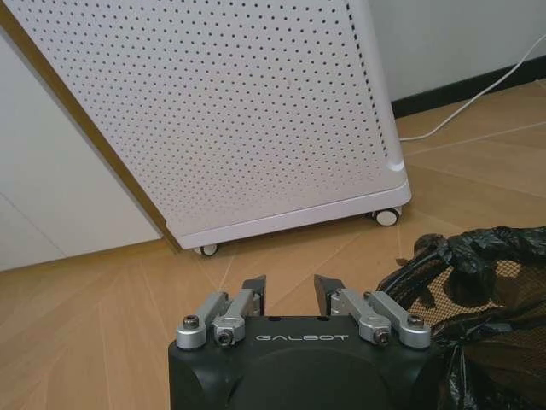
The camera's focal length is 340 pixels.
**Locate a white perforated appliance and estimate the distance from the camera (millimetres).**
(229, 110), 603 millimeters

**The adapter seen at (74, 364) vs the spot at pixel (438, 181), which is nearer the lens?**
not found

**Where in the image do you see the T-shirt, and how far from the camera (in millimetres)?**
no T-shirt visible

